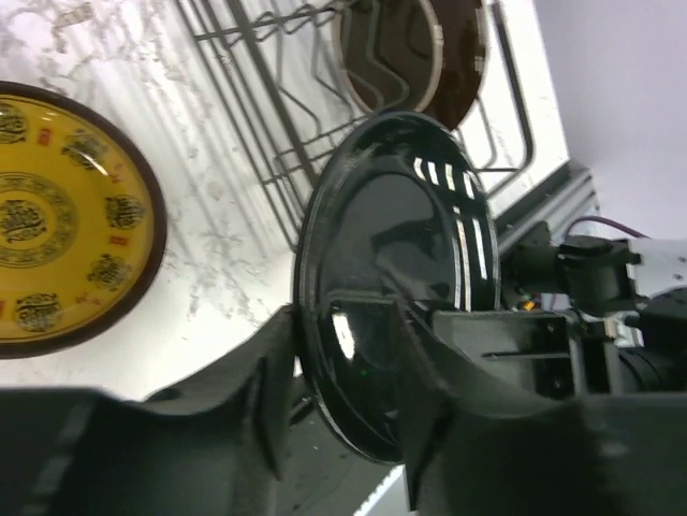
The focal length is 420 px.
(1) From this vantage point, how far off is the point at [196, 110]?
Solution: approx. 30.9 cm
(2) Does the point at [262, 134] or the point at [526, 211] sit farther from the camera?
Solution: the point at [526, 211]
(3) Which has more distance from the camera: the point at [386, 217] or the point at [12, 89]?
Solution: the point at [12, 89]
